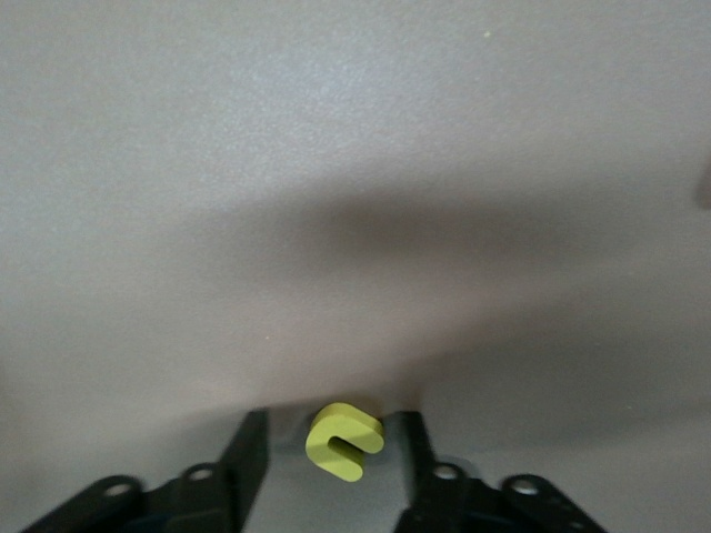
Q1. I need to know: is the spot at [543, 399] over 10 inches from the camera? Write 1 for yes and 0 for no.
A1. 0

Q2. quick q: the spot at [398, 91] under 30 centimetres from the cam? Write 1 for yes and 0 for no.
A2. 1

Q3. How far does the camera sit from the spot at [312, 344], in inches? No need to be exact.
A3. Approx. 6 inches.

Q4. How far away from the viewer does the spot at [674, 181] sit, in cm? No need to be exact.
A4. Approx. 13 centimetres.

